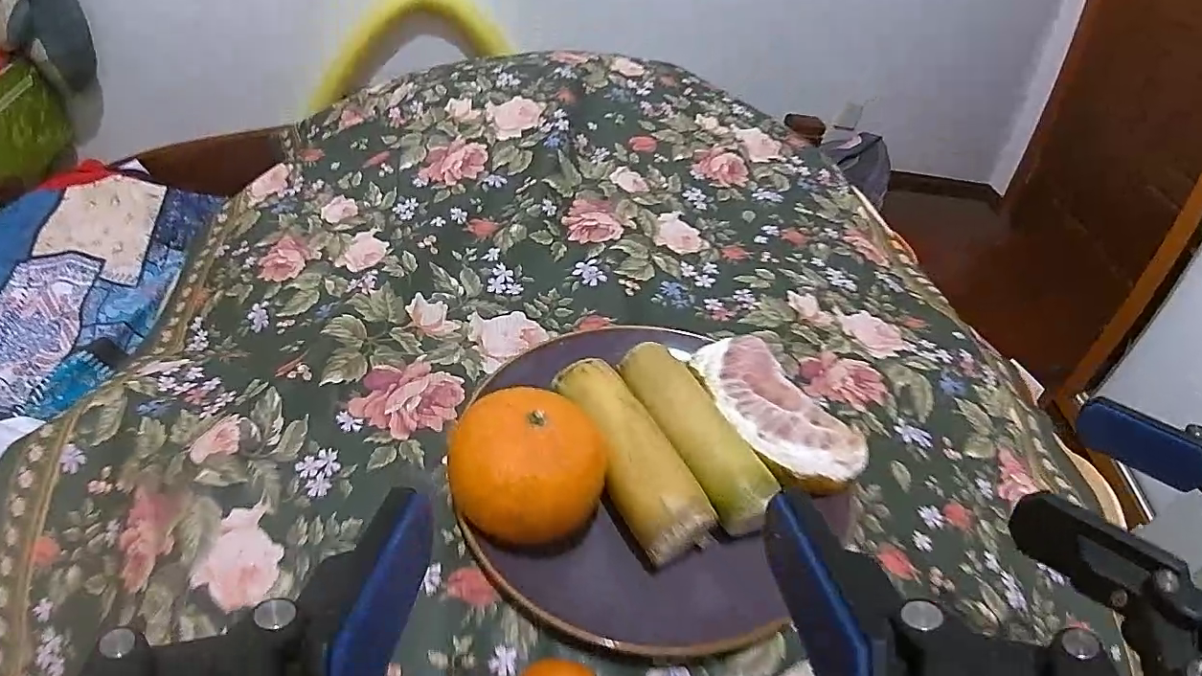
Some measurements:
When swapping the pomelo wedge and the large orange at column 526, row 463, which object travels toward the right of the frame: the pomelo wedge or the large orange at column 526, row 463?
the large orange
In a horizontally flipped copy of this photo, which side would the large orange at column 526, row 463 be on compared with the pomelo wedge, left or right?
right
